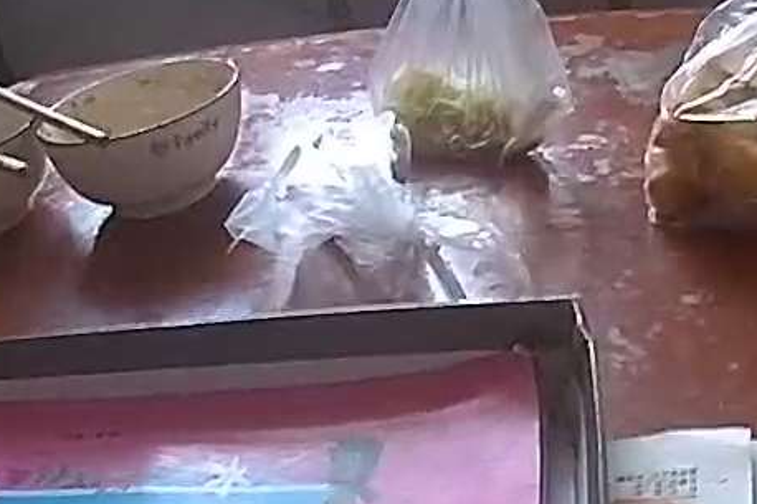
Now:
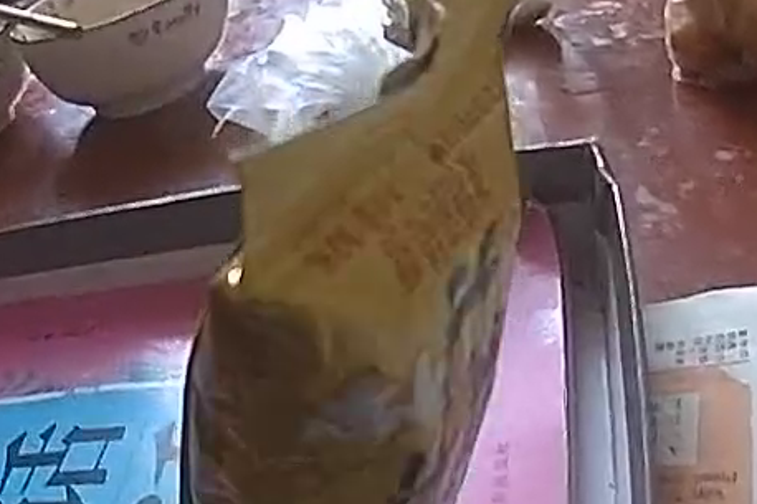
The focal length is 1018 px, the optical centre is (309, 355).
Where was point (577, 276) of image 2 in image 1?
[554, 414]
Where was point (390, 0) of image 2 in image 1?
[396, 132]
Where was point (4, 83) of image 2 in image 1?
[28, 178]
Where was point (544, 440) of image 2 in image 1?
out of view
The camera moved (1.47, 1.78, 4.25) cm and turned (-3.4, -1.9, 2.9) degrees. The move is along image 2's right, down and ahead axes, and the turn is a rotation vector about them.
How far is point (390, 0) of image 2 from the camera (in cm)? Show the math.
In image 1: (396, 132)
Lens distortion: too large to triangulate
Estimated depth ≈ 38.6 cm
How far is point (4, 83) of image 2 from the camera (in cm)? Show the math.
In image 1: (28, 178)
Lens distortion: too large to triangulate
Estimated depth ≈ 51.1 cm
